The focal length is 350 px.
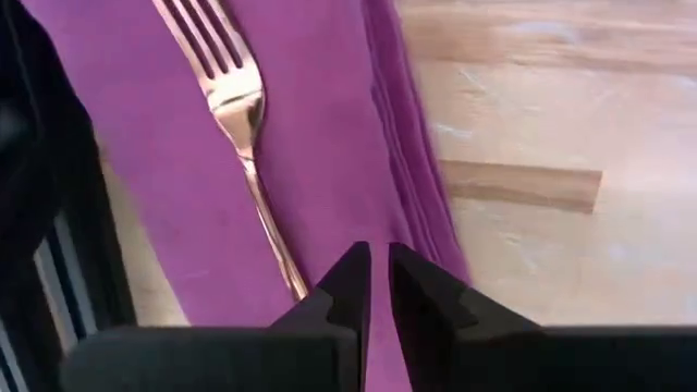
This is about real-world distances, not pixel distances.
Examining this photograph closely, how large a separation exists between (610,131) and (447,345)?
0.086m

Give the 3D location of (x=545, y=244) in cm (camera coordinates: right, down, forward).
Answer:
(6.6, 1.6, 12.0)

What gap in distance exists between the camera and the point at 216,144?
4.95 inches

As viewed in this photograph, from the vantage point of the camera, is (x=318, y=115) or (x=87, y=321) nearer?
(x=318, y=115)

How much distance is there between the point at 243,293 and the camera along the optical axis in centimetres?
14.6

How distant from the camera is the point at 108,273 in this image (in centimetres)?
15.4

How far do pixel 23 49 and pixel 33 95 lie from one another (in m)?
0.015

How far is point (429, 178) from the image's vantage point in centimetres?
11.7

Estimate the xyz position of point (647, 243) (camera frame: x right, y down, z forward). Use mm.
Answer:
(96, 14, 113)

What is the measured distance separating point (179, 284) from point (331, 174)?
89 millimetres

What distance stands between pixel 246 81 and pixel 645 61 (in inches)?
4.64

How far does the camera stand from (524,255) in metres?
0.123

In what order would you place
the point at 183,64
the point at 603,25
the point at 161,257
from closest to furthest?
the point at 603,25 < the point at 183,64 < the point at 161,257

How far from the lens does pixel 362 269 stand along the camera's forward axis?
8.4cm

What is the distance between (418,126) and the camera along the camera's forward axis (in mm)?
113

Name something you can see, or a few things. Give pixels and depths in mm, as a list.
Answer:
- napkin (326, 142): 117 mm

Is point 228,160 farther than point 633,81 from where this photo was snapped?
Yes

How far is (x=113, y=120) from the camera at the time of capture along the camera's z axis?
0.426ft
